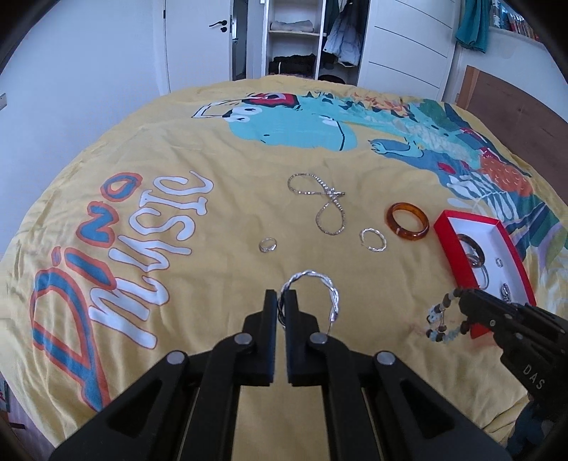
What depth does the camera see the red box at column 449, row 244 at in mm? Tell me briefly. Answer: Roughly 261 millimetres from the viewpoint.
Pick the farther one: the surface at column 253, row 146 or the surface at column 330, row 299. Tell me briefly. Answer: It's the surface at column 253, row 146.
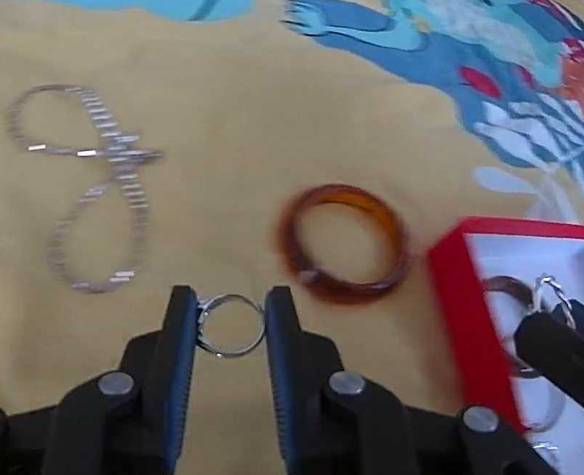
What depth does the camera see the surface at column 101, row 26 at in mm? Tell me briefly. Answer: Roughly 267 millimetres from the viewpoint.
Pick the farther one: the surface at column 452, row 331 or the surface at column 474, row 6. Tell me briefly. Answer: It's the surface at column 474, row 6.
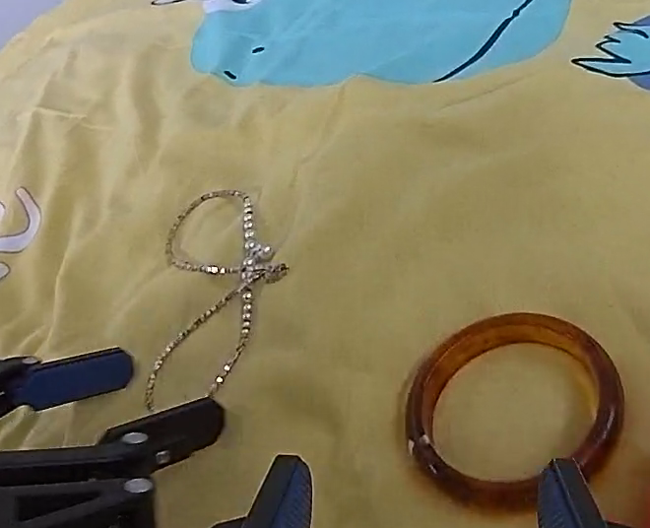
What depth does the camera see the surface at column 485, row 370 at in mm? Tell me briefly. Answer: Roughly 212 millimetres from the viewpoint.
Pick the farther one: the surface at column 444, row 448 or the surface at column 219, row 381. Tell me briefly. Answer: It's the surface at column 219, row 381.
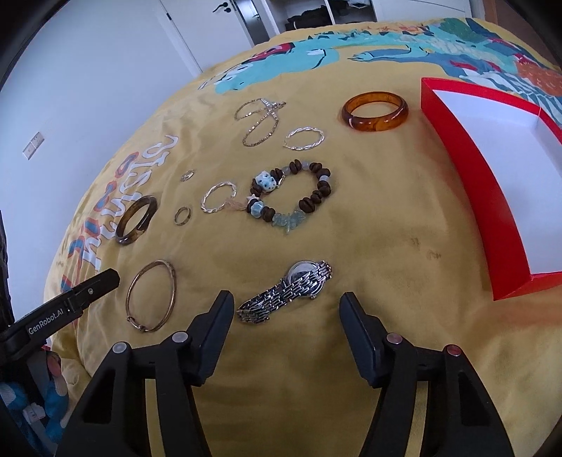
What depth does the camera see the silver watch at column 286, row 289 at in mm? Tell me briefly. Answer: Roughly 126 millimetres from the viewpoint.
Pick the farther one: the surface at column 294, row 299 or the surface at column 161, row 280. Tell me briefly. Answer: It's the surface at column 161, row 280.
